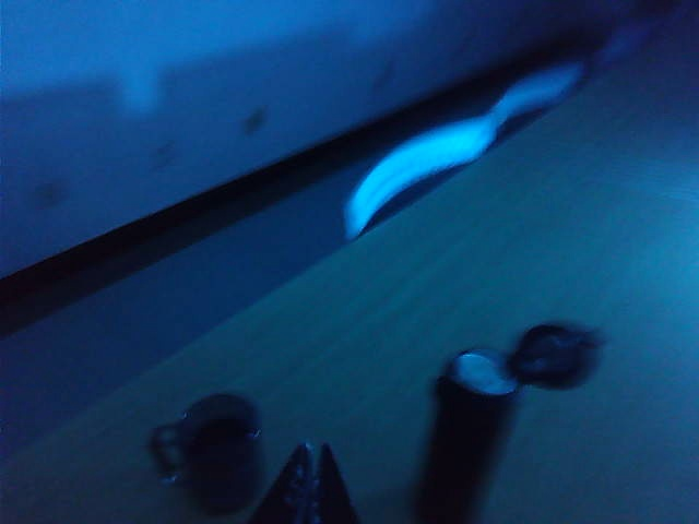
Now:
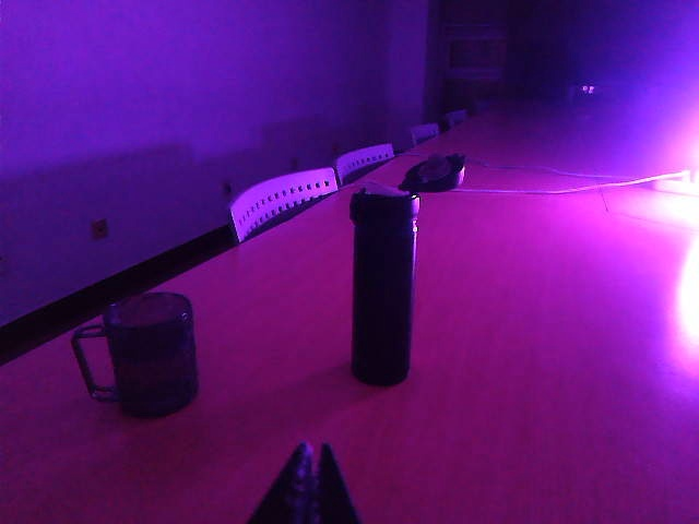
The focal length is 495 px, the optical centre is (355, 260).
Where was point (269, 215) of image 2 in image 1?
[398, 190]
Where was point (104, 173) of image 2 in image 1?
[260, 65]
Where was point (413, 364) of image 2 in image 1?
[486, 508]
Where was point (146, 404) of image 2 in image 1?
[209, 504]
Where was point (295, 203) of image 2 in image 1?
[430, 173]
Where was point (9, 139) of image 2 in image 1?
[174, 30]
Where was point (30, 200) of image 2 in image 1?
[192, 93]
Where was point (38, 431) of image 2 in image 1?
[121, 502]
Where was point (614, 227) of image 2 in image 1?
out of view
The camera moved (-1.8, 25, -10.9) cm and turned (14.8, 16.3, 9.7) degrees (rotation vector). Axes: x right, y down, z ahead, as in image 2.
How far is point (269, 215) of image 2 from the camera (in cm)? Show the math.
Same point in image 1: (398, 190)
Lens distortion: small
Without the rotation = (398, 190) rotated by (-14.8, -16.3, -9.7) degrees = (254, 325)
Parallax in y = 325 - 215 = 110 px
Pixels from centre = 325 - 260 = 65 px
Depth = (focal length · move down - pixels from centre · move ahead) / parallax = (495 · 25 - 65 · (-10.9)) / 110 = (12375 - (-708.5)) / 110 = 13083.5 / 110 = 118.9 cm
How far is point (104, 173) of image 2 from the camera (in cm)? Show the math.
Same point in image 1: (260, 65)
Lens distortion: small
Without the rotation = (260, 65) rotated by (-14.8, -16.3, -9.7) degrees = (89, 221)
Parallax in y = 221 - 173 = 48 px
Pixels from centre = 221 - 260 = -39 px
Depth = (focal length · move down - pixels from centre · move ahead) / parallax = (495 · 25 - (-39) · (-10.9)) / 48 = (12375 - 425.1) / 48 = 11949.9 / 48 = 249.0 cm
